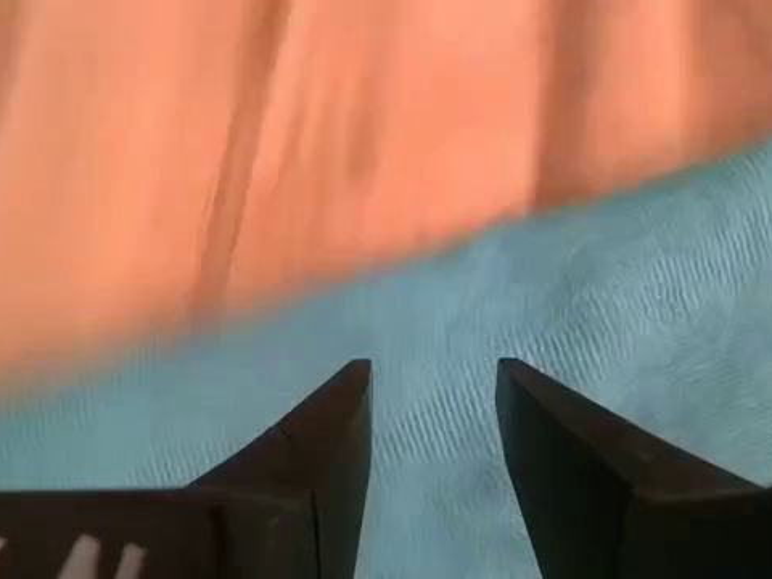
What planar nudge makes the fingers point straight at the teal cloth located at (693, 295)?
Right by 7.7 cm, up by 0.4 cm
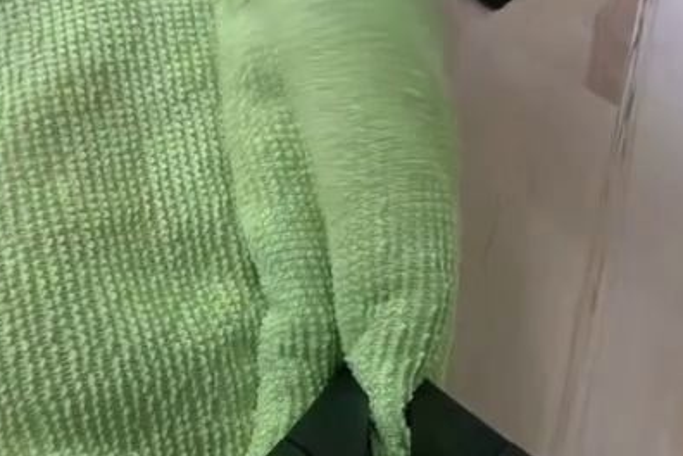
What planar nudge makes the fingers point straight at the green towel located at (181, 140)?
Left by 3.8 cm, up by 4.8 cm
